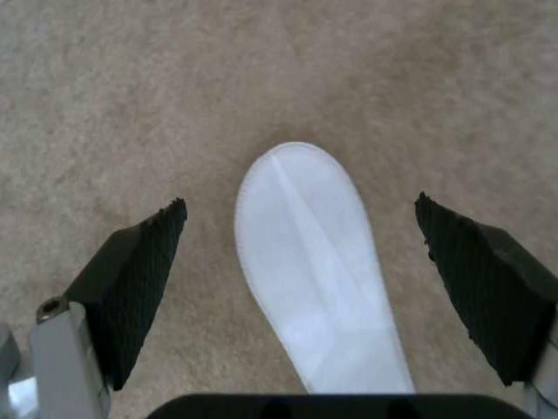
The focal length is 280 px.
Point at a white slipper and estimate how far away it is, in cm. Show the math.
Position in the image: (303, 233)
Opposite edges: (253, 293), (378, 260)
Apparent size = sqrt((378 - 253)^2 + (293 - 260)^2) = 129 px
True size: about 11.7 cm
Distance = focal length * true size / apparent size = 280 * 11.7 / 129 = 25.4 cm
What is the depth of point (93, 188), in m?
0.254
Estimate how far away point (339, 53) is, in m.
0.242
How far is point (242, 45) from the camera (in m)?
0.241
